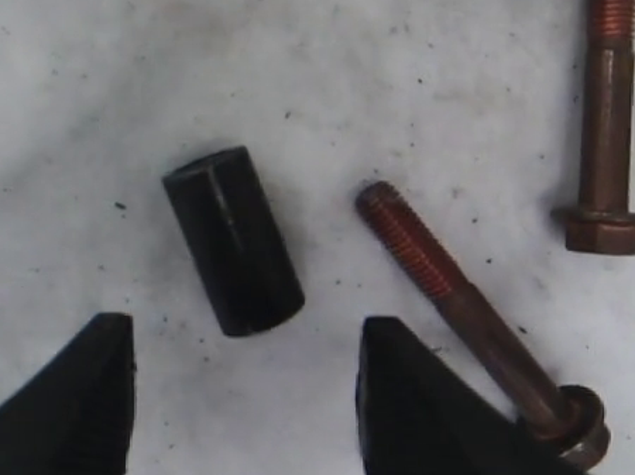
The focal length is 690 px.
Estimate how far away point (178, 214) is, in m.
0.131
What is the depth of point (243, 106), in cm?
14.2
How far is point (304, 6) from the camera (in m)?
0.144
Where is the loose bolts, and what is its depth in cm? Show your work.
Pixel: (463, 302)
Edges: (356, 204), (603, 456)
Size in pixels = sqrt((603 - 356)^2 + (456 - 204)^2) = 353 px
Physical size: about 7.2 cm
Distance = focal length * physical size / size in pixels = 690 * 7.2 / 353 = 14.1 cm
